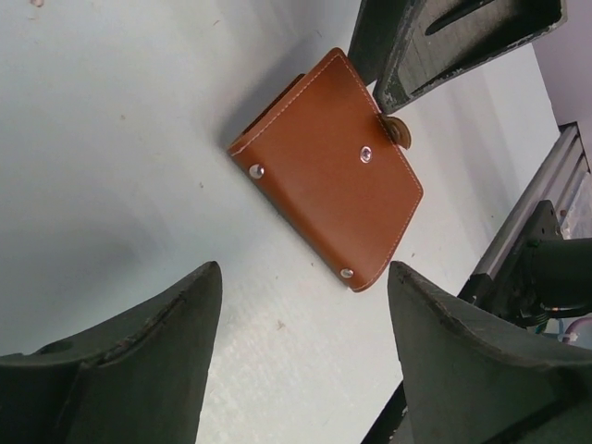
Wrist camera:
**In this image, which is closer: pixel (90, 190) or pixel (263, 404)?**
pixel (90, 190)

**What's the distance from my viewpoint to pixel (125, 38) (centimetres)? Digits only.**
16.2

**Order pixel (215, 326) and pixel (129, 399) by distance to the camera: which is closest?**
pixel (129, 399)

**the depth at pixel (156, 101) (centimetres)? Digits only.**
16.7

